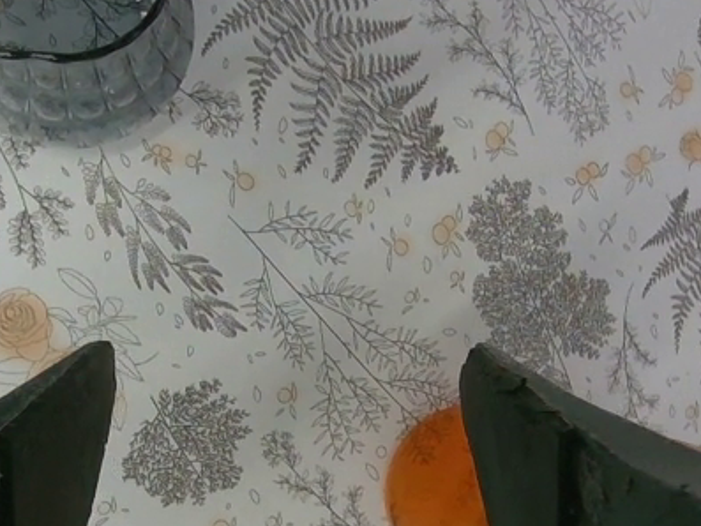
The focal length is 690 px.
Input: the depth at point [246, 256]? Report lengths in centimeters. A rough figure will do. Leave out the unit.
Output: 34
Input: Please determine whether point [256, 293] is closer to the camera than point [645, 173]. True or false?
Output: true
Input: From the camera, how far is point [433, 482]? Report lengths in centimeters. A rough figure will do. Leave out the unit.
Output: 37
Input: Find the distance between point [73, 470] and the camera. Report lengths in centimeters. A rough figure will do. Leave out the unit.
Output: 12
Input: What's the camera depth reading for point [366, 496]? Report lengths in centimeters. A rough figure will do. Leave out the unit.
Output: 36
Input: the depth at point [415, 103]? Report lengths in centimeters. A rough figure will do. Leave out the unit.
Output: 37
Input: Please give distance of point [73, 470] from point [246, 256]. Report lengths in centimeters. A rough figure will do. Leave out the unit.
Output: 22
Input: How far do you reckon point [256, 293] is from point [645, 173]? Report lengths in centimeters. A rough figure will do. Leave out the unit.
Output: 24
